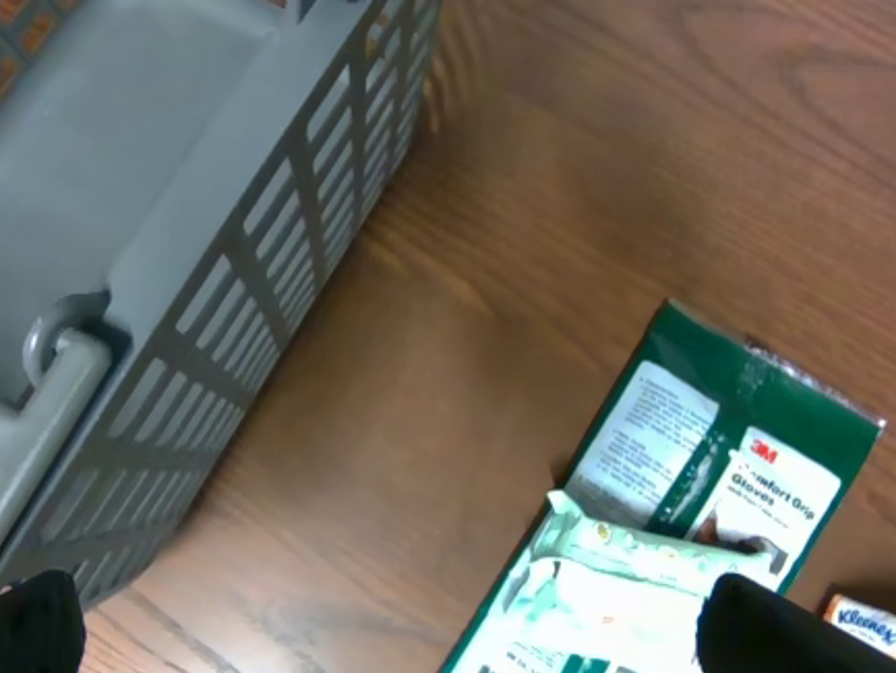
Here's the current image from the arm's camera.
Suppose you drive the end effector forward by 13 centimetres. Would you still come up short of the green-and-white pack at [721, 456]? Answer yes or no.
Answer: Yes
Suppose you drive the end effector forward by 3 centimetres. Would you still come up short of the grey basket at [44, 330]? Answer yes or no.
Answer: Yes
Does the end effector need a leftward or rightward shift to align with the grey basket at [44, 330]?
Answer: Left
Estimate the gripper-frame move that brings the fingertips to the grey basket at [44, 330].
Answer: Left by 67 millimetres, up by 21 millimetres, forward by 53 millimetres
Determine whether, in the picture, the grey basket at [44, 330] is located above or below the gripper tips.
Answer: Above
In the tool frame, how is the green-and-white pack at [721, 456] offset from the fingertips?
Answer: Right by 191 millimetres, down by 137 millimetres, forward by 250 millimetres
